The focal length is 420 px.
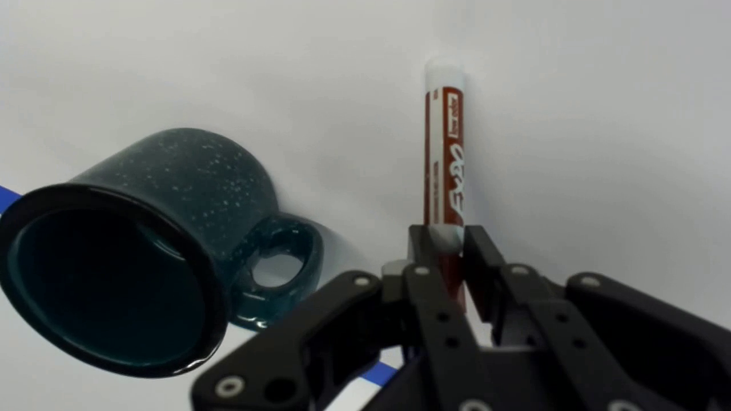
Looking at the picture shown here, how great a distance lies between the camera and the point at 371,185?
0.819 ft

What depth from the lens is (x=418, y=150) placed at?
236 mm

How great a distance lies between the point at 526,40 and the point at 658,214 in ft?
0.426

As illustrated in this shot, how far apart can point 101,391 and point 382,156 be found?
32.8cm

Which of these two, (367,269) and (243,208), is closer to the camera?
(243,208)

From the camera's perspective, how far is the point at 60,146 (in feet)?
0.838

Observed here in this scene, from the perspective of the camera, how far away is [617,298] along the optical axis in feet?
0.368

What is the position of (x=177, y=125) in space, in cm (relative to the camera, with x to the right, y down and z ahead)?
(-11.0, -4.7, 24.3)

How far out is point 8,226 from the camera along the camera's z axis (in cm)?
16.8

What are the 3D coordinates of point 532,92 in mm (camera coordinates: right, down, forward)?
(85, -59, 215)

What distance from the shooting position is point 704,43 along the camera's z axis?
199 millimetres

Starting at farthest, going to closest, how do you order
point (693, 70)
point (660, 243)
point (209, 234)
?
point (660, 243), point (693, 70), point (209, 234)

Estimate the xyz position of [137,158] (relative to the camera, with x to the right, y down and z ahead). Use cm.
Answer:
(-10.4, -2.2, 19.0)

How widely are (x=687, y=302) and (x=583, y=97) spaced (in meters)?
0.159

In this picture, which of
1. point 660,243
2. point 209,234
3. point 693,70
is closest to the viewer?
point 209,234

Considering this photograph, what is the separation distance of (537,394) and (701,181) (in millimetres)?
216

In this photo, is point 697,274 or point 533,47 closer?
point 533,47

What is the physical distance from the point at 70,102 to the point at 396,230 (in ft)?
0.671

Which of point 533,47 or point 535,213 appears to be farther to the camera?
point 535,213

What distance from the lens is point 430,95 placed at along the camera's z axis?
203mm

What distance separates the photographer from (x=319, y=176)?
0.249 m

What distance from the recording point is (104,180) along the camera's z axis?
0.551 feet
